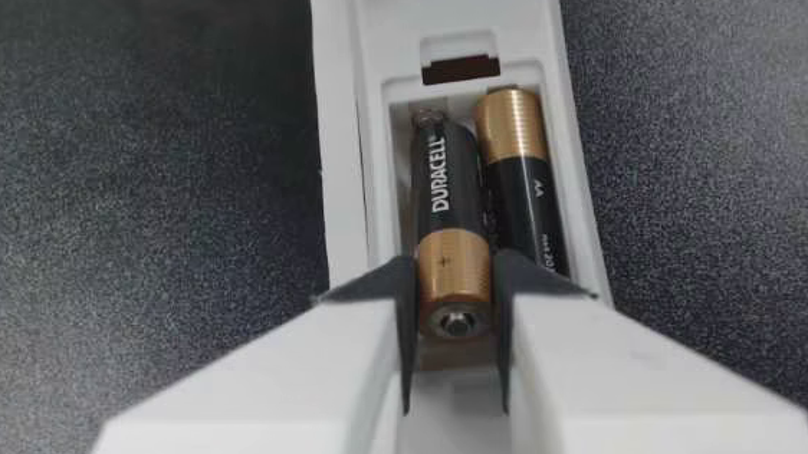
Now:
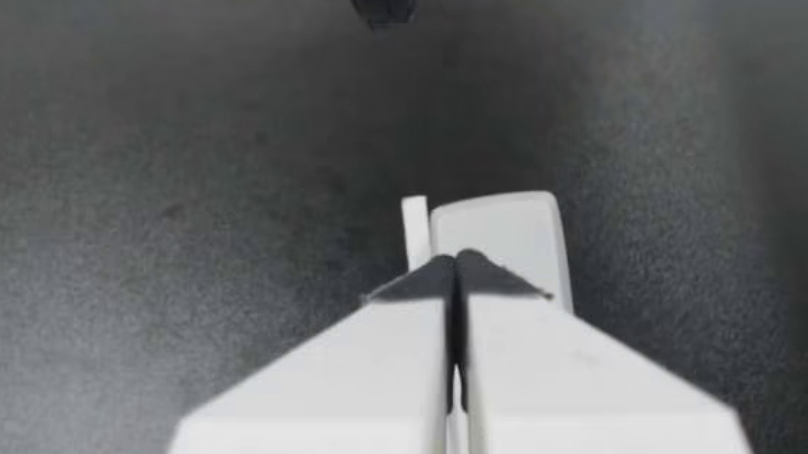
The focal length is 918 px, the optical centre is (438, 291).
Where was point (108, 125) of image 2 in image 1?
out of view
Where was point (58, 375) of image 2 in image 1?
out of view
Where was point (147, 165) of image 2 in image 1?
out of view
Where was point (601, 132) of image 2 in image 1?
out of view
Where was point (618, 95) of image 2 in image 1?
out of view
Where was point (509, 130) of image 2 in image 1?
out of view
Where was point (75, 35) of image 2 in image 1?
out of view
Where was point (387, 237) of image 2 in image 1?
out of view
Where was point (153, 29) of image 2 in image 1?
out of view
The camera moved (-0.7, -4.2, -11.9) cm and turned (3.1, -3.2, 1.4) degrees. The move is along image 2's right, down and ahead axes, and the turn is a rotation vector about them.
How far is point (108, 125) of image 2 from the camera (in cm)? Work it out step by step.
Same point in image 1: out of view, so can't triangulate
Depth ≈ 39.0 cm
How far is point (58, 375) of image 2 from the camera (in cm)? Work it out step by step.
Same point in image 1: out of view, so can't triangulate
Depth ≈ 34.4 cm
